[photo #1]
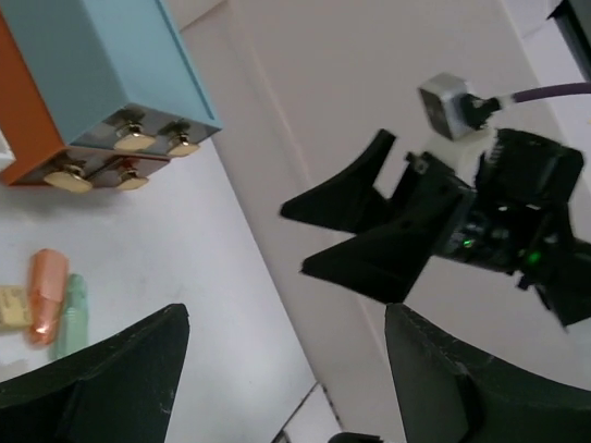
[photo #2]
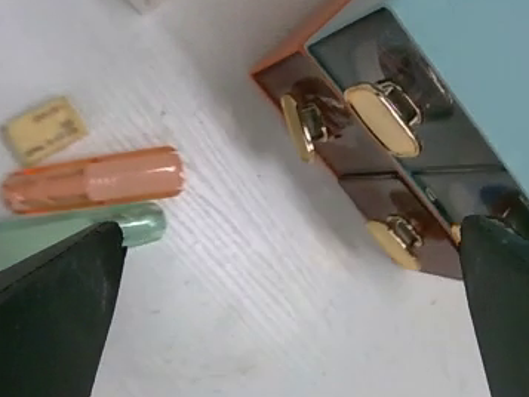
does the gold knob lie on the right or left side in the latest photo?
Right.

